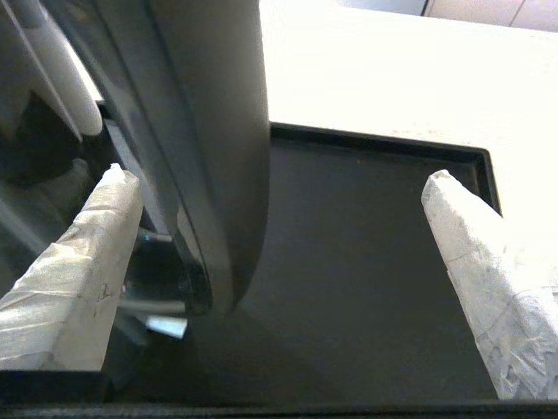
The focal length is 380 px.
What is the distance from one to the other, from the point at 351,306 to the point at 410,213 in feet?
0.27

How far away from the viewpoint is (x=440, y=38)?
397 millimetres

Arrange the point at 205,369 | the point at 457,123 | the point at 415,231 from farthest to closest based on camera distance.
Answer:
the point at 457,123, the point at 415,231, the point at 205,369

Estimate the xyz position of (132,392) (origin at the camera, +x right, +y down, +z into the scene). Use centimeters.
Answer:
(-7.8, 9.8, 19.3)

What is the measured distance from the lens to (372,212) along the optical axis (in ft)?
0.86

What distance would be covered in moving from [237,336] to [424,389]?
10.3 centimetres

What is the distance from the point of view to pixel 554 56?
0.38m

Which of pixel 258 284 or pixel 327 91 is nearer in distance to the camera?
pixel 258 284

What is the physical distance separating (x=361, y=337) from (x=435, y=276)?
0.06 m

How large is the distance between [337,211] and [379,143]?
7.0cm

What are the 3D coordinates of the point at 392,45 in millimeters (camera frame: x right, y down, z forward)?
(115, -167, 388)

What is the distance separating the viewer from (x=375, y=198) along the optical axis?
0.27m

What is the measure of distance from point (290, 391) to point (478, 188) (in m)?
0.19

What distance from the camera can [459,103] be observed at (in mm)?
337

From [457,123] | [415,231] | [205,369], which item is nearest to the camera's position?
[205,369]

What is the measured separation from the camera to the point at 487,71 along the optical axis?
14.37 inches

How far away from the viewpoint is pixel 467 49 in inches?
15.20

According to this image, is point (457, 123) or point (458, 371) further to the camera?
point (457, 123)

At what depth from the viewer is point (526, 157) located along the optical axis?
30.4cm

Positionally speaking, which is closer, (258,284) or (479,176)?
(258,284)

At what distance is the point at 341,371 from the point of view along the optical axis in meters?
0.20

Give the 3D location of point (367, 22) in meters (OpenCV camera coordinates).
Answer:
(0.096, -0.203, 0.412)

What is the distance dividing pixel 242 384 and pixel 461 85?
319 mm
